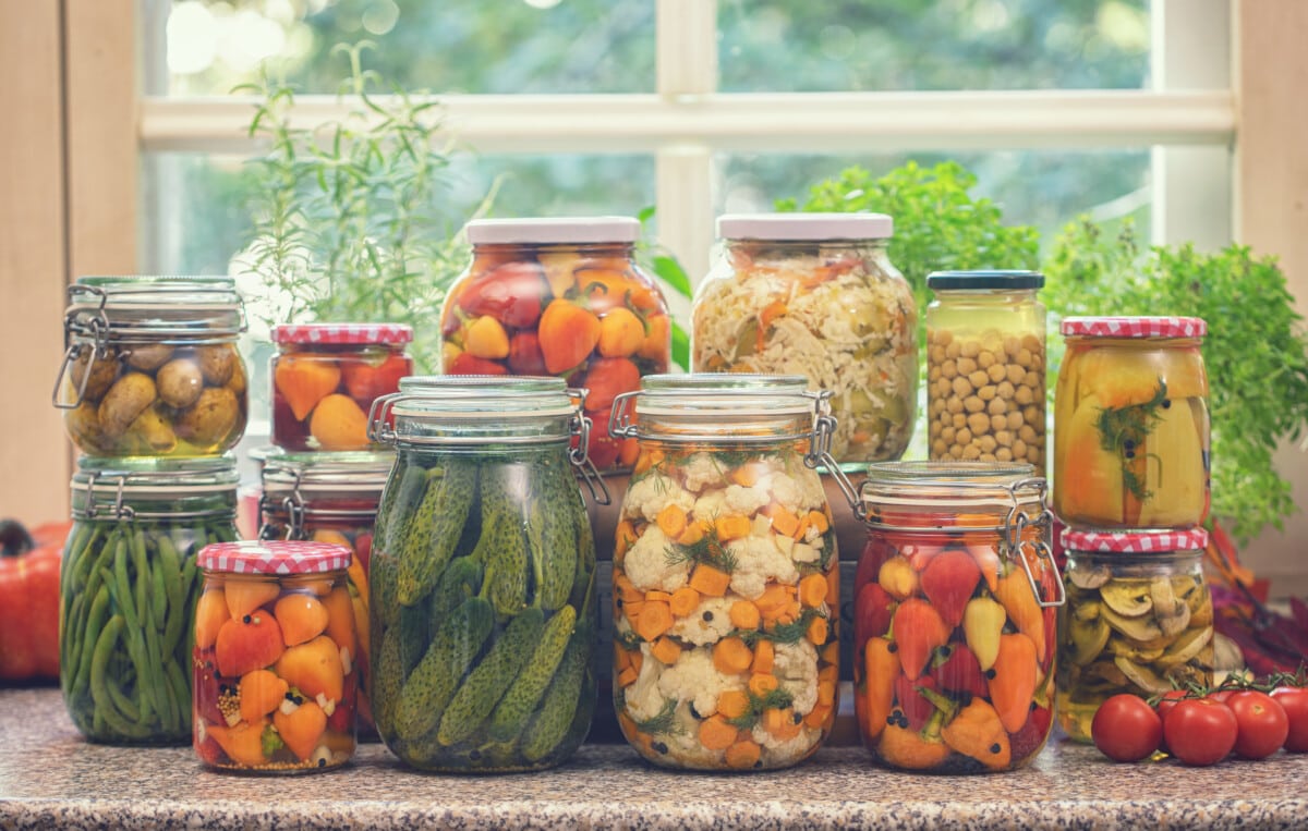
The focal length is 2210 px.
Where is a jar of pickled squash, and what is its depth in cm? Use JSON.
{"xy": [724, 574], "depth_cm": 122.4}
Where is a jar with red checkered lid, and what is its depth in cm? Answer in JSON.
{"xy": [274, 658], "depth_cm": 124.7}
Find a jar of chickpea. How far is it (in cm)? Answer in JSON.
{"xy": [986, 367], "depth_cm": 133.8}
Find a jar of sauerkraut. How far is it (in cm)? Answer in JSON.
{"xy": [818, 320], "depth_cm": 132.7}
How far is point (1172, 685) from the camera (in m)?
1.298
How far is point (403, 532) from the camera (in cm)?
125.1
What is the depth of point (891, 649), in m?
1.246
